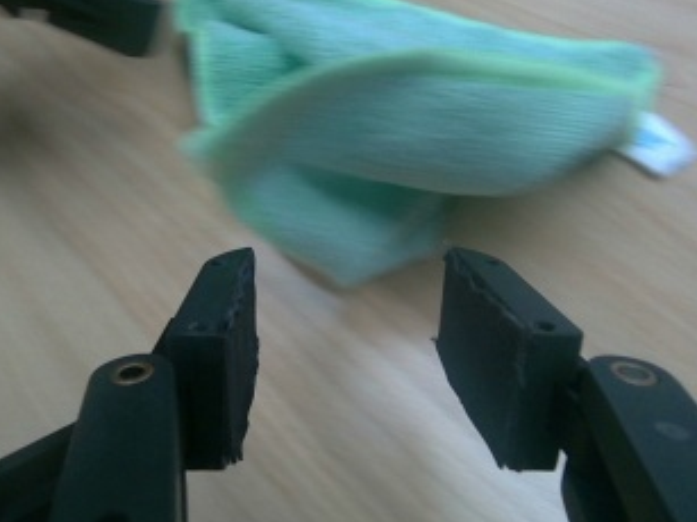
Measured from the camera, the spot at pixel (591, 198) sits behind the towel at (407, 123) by 0.048 m.
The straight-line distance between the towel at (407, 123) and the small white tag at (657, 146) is 0.120 m.
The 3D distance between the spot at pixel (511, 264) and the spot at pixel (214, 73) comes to 0.157 m.
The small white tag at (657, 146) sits 0.207 m from the camera.
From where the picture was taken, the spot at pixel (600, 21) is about 0.245 m away.
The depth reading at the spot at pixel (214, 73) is 0.227 m.
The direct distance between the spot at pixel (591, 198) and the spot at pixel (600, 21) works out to 0.106 m.
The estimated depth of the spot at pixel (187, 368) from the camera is 0.071 m.
